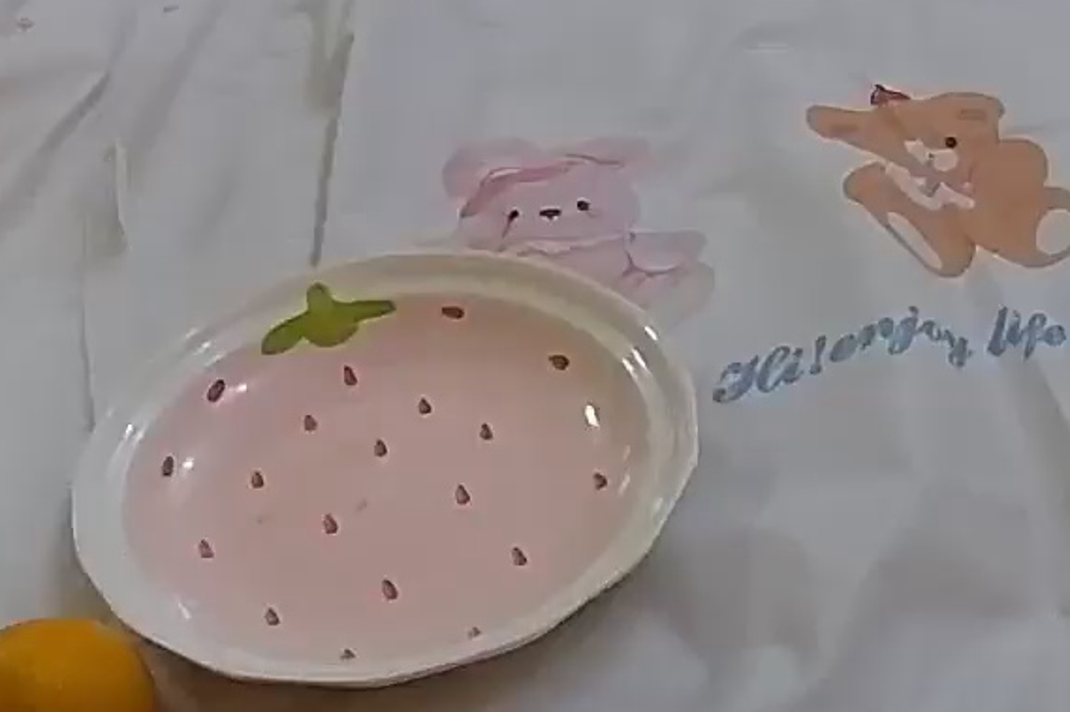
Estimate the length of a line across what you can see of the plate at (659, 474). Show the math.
Real size ≈ 19.7 cm
Edges: (76, 547), (694, 392)
Apparent size = √((694 - 76)² + (547 - 392)²) = 637 px
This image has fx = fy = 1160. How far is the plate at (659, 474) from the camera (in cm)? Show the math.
Depth = focal length × real size / apparent size = 1160 × 19.7 / 637 = 35.9 cm
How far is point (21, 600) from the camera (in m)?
0.329
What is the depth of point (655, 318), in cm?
41.4
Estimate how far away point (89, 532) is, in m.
0.328
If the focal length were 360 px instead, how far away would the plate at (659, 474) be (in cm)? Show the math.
Depth = focal length × real size / apparent size = 360 × 19.7 / 637 = 11.1 cm
